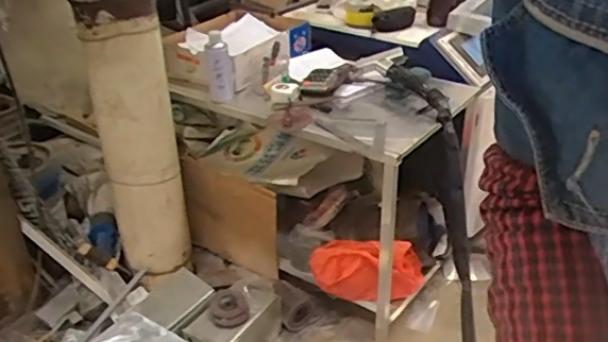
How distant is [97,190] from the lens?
1.937 metres

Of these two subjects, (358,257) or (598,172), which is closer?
(598,172)

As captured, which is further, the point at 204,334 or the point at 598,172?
the point at 204,334

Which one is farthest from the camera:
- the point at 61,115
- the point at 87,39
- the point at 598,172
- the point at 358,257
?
the point at 61,115

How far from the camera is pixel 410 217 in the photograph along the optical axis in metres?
1.638

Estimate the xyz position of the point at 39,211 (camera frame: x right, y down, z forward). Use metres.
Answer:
(-0.751, 0.116, 1.687)

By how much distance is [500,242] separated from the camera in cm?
39.2

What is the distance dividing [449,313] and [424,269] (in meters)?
0.161

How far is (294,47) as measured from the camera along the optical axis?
1834mm

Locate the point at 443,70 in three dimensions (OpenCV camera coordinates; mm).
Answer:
(402, -289, 1707)

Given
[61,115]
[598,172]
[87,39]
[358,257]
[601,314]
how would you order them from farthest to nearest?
[61,115] → [358,257] → [87,39] → [601,314] → [598,172]

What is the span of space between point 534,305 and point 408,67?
1364 millimetres

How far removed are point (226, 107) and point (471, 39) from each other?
2.540ft

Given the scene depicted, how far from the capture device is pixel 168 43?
5.515 feet

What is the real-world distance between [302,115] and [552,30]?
4.307ft

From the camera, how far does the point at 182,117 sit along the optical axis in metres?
2.401

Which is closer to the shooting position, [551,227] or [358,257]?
[551,227]

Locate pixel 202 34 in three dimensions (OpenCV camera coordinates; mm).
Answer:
(-319, -429, 1864)

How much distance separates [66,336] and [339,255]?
0.768 meters

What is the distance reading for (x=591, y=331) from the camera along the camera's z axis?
1.139 feet

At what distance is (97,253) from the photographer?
170.0cm

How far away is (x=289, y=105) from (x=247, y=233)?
50.1 cm

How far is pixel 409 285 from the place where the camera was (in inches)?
65.19
